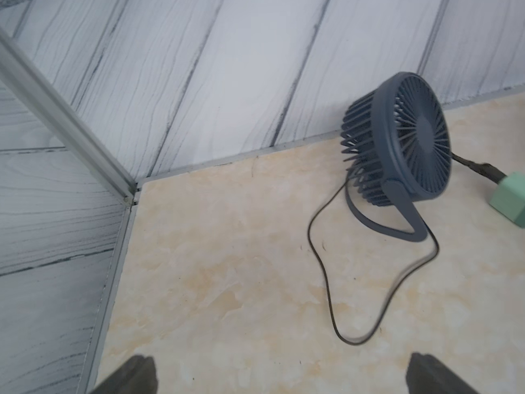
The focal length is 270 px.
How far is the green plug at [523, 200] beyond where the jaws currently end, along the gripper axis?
18.6 centimeters along the approach axis.
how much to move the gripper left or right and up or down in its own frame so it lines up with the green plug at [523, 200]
In gripper coordinates, pointing the fingers straight at the green plug at [523, 200] calls for a shift of 25.4 centimeters to the right and 3.0 centimeters down.
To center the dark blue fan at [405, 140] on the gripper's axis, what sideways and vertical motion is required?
It's 13.0 centimeters to the right and 2.2 centimeters up in the gripper's frame.
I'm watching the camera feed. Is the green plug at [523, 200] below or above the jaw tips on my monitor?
The green plug at [523, 200] appears above the jaw tips in the photo.
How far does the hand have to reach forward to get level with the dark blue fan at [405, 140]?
20.2 centimeters forward.
